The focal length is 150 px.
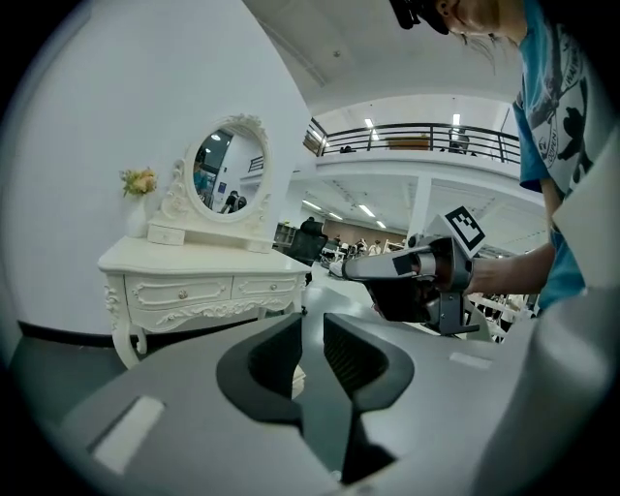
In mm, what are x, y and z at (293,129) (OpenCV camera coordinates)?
(-151, -863, 922)

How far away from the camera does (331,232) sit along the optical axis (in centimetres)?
532.8

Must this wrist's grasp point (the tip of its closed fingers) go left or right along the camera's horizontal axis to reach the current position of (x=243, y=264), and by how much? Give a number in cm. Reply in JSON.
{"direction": "left", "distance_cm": 31.2}

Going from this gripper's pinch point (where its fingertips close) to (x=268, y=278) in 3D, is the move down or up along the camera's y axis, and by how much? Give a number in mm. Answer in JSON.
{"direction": "down", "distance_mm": 109}

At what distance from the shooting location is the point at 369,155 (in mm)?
2331

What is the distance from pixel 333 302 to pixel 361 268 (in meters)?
2.293

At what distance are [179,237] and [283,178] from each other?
29.41 inches

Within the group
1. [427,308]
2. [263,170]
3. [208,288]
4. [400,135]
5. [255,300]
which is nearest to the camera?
[427,308]

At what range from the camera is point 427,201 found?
1770 millimetres

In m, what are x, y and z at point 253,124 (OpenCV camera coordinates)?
(-0.354, -0.710, 0.682)

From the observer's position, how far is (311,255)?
1.596 m

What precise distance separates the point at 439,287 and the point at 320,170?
11.265ft

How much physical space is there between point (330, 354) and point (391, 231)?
19.123 feet

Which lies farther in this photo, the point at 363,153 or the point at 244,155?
the point at 363,153

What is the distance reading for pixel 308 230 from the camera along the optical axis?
1735 mm

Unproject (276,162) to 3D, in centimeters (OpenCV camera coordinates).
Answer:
(-25.0, -56.0, 90.3)

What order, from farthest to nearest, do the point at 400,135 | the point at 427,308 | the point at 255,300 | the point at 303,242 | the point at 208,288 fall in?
the point at 400,135
the point at 303,242
the point at 255,300
the point at 208,288
the point at 427,308

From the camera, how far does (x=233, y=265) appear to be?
1.813ft

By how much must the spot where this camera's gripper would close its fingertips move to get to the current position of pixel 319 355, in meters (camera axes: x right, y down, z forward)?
(0.041, 0.849, 0.902)

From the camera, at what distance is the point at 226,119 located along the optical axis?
57.1cm

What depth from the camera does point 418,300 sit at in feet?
0.510

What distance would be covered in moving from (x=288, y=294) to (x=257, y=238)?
0.387 metres

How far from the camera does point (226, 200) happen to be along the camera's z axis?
0.746 metres

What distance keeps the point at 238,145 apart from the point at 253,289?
805 millimetres

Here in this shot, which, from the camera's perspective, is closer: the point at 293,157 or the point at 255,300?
the point at 255,300

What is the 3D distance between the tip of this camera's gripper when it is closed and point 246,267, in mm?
554
